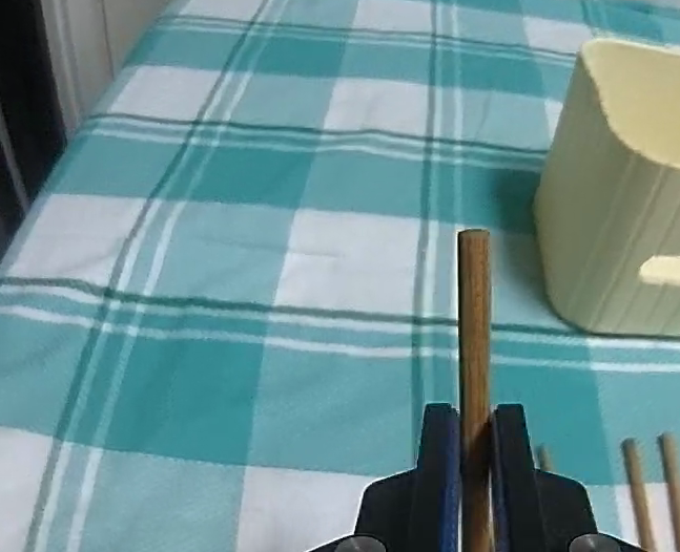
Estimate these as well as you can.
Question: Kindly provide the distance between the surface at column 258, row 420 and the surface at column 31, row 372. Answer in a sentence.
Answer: The Euclidean distance from the surface at column 258, row 420 to the surface at column 31, row 372 measures 0.129 m.

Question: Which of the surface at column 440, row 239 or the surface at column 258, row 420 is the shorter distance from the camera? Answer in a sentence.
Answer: Of the surface at column 440, row 239 and the surface at column 258, row 420, the one in front from the camera's view is the surface at column 258, row 420.

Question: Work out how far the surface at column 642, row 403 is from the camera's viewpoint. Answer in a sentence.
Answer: Relative to the camera, the surface at column 642, row 403 sits at a depth of 0.313 m.

